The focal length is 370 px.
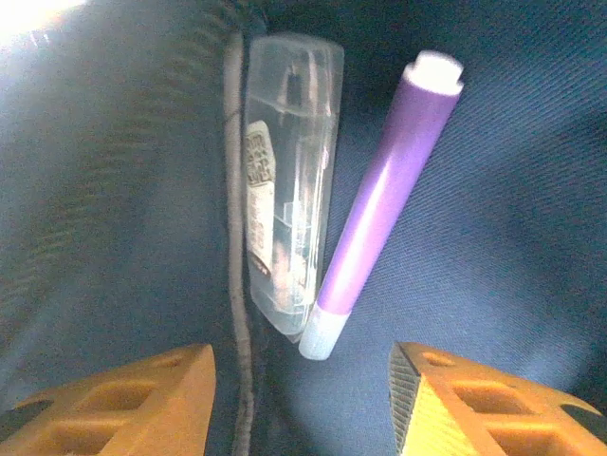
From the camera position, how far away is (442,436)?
2.46 inches

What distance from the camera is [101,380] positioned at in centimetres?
7.1

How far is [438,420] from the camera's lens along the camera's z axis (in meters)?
0.064

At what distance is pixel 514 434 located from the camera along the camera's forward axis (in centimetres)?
5.9

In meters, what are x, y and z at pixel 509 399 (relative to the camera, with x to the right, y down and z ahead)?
(0.038, 0.032, 0.068)

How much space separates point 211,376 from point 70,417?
0.036 metres

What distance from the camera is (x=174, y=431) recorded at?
0.221 ft

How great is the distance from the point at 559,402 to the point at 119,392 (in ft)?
0.262

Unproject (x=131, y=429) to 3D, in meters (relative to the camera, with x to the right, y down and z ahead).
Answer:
(-0.026, 0.031, 0.056)

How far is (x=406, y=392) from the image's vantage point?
0.081 metres

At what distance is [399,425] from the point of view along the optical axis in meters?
0.087

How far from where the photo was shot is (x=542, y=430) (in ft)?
0.191

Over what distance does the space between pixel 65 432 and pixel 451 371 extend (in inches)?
2.73
